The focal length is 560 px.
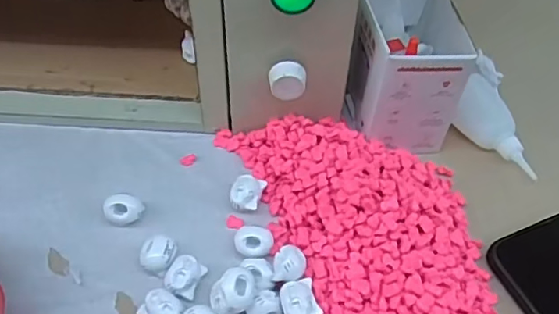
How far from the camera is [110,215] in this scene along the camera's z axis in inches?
15.13

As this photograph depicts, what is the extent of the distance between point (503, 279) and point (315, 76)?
0.19 metres

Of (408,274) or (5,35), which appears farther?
(5,35)

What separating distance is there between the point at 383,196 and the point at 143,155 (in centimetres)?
18.7

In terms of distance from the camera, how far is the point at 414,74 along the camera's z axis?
0.38 m

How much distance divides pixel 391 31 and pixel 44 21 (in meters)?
0.32

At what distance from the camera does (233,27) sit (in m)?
0.37

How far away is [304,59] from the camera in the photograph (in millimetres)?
394

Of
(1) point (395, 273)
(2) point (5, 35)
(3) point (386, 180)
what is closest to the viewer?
(1) point (395, 273)

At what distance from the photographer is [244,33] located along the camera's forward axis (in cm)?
37.5

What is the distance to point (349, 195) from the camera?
0.37 m

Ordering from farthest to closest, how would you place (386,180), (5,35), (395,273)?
(5,35)
(386,180)
(395,273)

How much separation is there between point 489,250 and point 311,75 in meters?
0.17

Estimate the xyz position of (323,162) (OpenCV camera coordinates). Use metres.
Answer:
(0.031, 0.004, 0.394)

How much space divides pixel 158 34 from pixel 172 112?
0.09 m

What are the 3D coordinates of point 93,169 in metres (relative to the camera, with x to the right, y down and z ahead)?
(-0.140, 0.009, 0.424)

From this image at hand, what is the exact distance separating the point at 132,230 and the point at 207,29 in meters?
0.15

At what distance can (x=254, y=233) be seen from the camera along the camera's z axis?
14.62 inches

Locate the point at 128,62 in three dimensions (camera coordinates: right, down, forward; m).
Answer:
(-0.129, -0.081, 0.481)

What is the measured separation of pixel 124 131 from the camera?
1.463 ft

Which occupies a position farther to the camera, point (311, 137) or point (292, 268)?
point (311, 137)

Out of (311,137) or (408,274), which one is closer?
(408,274)

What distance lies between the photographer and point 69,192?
0.41 meters
